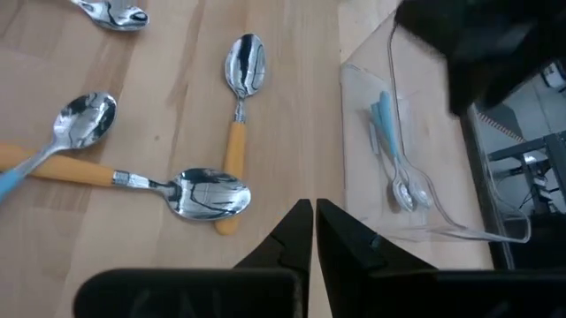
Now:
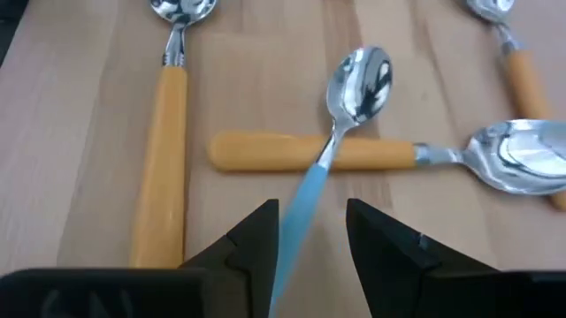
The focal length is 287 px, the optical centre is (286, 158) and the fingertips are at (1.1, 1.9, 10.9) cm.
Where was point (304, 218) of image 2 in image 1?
out of view
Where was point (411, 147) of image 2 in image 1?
[113, 172]
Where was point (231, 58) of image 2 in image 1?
out of view
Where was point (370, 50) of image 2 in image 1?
[106, 96]
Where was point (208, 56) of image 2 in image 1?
out of view
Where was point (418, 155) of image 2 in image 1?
[117, 179]
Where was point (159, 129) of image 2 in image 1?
out of view
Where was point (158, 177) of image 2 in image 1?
out of view
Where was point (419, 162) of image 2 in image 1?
[117, 184]
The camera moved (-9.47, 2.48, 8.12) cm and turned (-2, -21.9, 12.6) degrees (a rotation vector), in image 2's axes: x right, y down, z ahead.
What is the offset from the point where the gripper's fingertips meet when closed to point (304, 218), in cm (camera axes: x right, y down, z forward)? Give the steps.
Same point in image 1: out of view, so can't triangulate
Estimated depth: about 12.8 cm
Right of the camera = (x - centre x) * depth / focal length = (304 - 286) * 12.8 / 287 = 0.8 cm
Down from the camera = (y - centre y) * depth / focal length = (218 - 158) * 12.8 / 287 = 2.7 cm
From the fingertips = (right, down, depth) - fingertips = (0.8, 2.7, 12.8) - (1.1, 1.9, 10.9) = (-0.3, 0.8, 1.9) cm
Would closing now pinch that exact spot? maybe
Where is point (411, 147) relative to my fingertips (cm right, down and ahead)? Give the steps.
Same point in image 1: (113, 172)
Lens distortion: small
Without the rotation = (113, 172) rotated by (2, 21.9, -12.6) degrees = (244, 182)
Parallax in x = 244 - 411 = -167 px
Pixels from centre = 244 - 286 = -42 px
Depth = (focal length * move right - pixels from centre * move ahead) / parallax = (287 * (-9.47) - (-42) * 8.12) / (-167) = (-2717.89 - (-341.04)) / (-167) = -2376.85 / (-167) = 14.2 cm
Right of the camera = (x - centre x) * depth / focal length = (411 - 286) * 14.2 / 287 = 6.2 cm
Down from the camera = (y - centre y) * depth / focal length = (147 - 158) * 14.2 / 287 = -0.5 cm
From the fingertips = (right, down, depth) - fingertips = (6.2, -0.5, 14.2) - (1.1, 1.9, 10.9) = (5.1, -2.4, 3.3) cm
Would closing now pinch that exact spot? no
